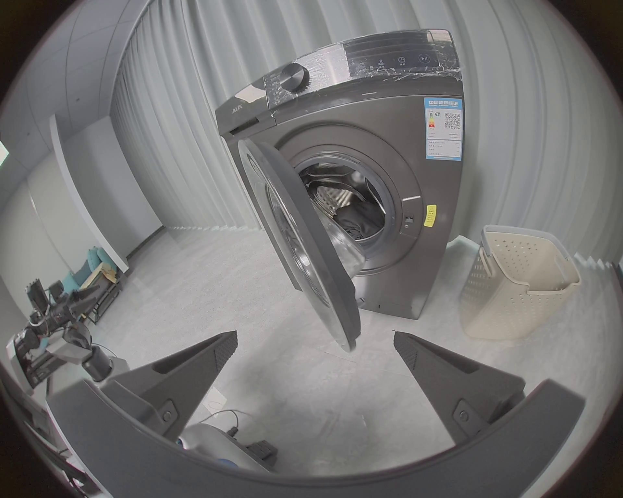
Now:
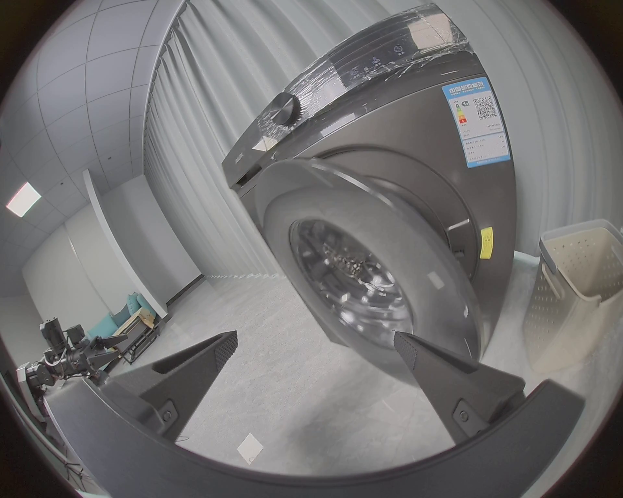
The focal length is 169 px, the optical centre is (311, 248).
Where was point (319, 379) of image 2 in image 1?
[283, 321]
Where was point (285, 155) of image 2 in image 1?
[285, 115]
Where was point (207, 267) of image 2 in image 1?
[170, 218]
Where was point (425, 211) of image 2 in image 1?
[388, 182]
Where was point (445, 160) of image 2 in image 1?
[409, 148]
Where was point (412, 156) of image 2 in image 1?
[386, 140]
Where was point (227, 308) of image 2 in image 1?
[192, 259]
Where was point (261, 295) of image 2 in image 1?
[227, 247]
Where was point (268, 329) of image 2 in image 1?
[236, 278]
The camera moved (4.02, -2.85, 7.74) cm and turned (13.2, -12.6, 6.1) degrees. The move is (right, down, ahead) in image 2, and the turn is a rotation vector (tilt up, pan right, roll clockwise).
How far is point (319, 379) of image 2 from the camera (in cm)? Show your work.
Same point in image 1: (283, 321)
Lens distortion: too large to triangulate
Depth ~ 58.6 cm
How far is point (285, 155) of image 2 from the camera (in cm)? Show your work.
Same point in image 1: (285, 115)
Lens distortion: too large to triangulate
Depth ~ 29.8 cm
